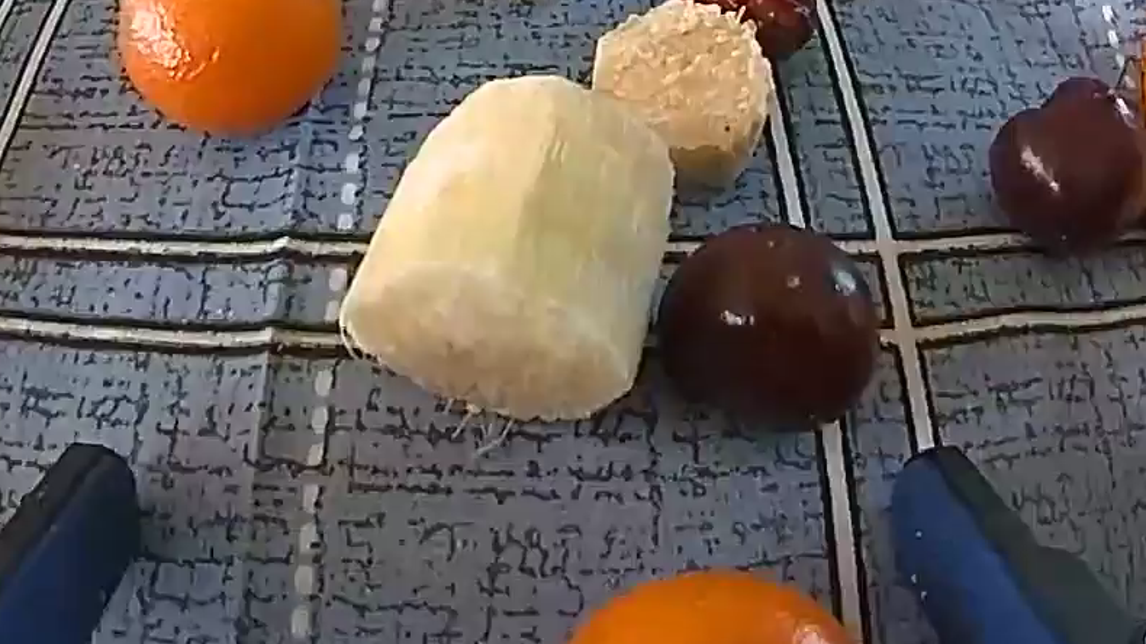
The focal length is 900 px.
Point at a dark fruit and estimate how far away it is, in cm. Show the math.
Location: (766, 319)
Endpoints: (732, 415), (812, 233)
Size in pixels = √((812 − 732)² + (415 − 233)²) = 199 px
Physical size ≈ 2.5 cm
Distance = focal length × physical size ÷ size in pixels = 900 × 2.5 ÷ 199 = 11.3 cm
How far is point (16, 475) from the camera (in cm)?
11.1
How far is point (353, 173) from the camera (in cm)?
14.3
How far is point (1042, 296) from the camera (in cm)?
12.8
